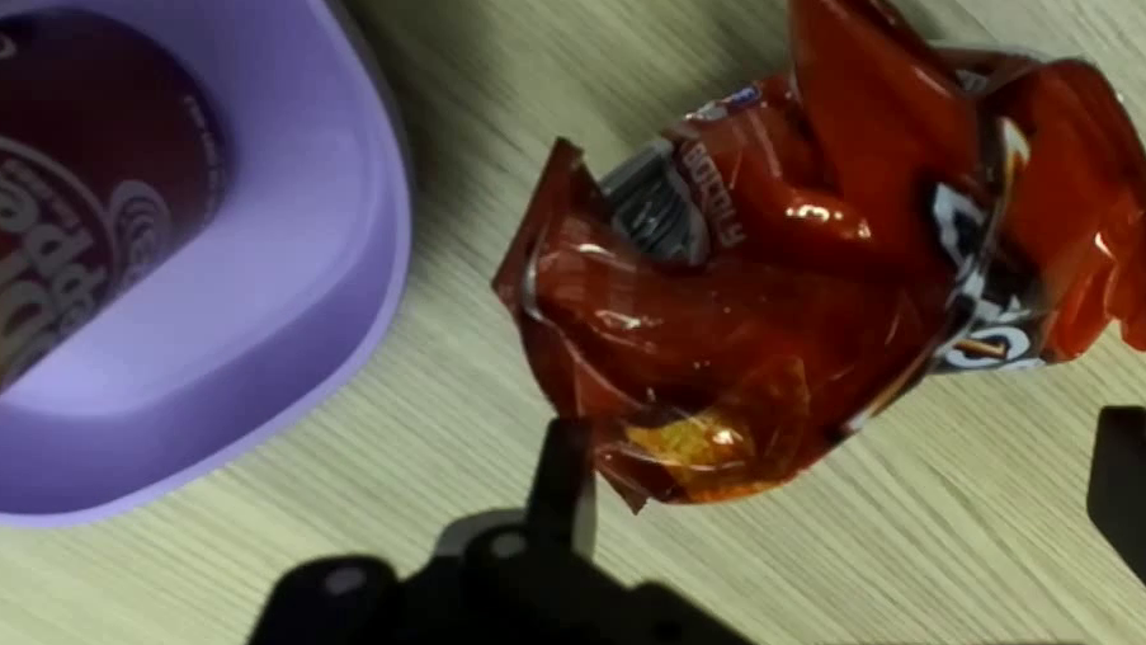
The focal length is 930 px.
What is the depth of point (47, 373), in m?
0.25
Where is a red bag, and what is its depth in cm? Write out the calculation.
Position in the image: (737, 316)
Opposite edges: (503, 302), (1109, 85)
Span in the image = √((1109 - 503)² + (302 - 85)²) = 644 px
True span ≈ 11.0 cm
Distance = focal length × true span / span in the image = 930 × 11.0 / 644 = 15.9 cm
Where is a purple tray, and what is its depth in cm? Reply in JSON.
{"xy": [268, 329], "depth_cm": 23.9}
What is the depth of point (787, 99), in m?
0.18
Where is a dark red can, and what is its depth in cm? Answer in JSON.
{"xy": [14, 201], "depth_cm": 14.9}
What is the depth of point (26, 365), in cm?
15.6
